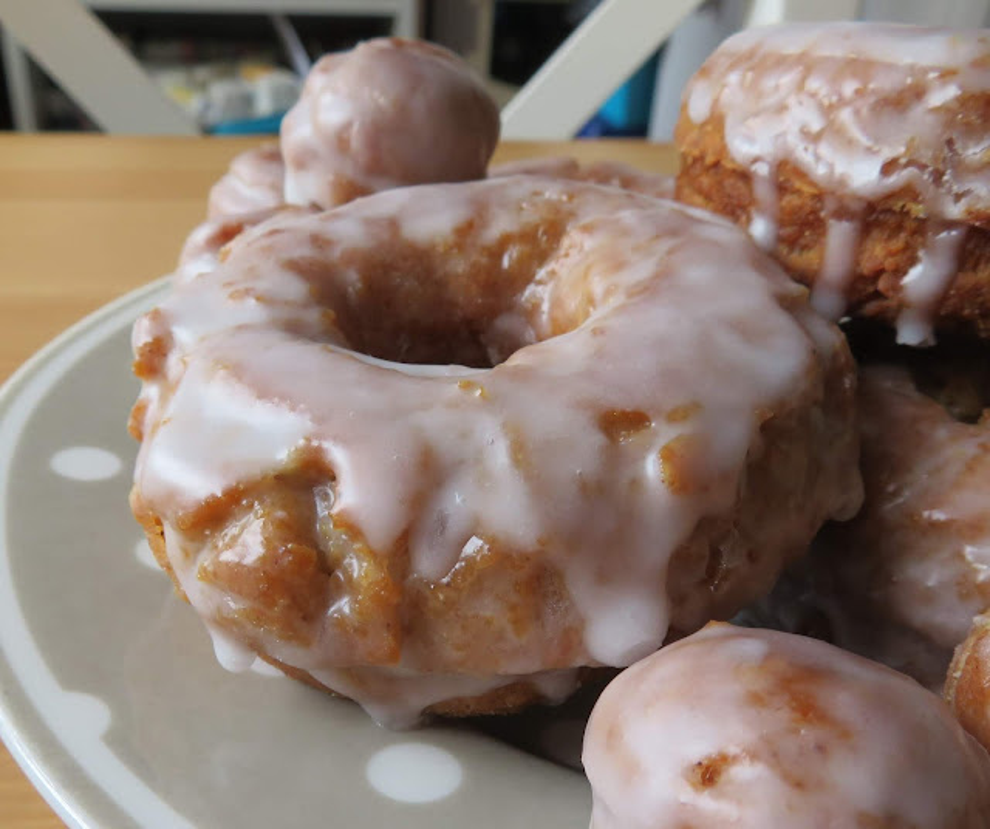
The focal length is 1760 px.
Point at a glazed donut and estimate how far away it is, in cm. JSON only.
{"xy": [460, 436], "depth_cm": 19.9}
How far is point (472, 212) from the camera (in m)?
0.251
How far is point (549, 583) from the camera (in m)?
0.199
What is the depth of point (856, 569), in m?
0.233
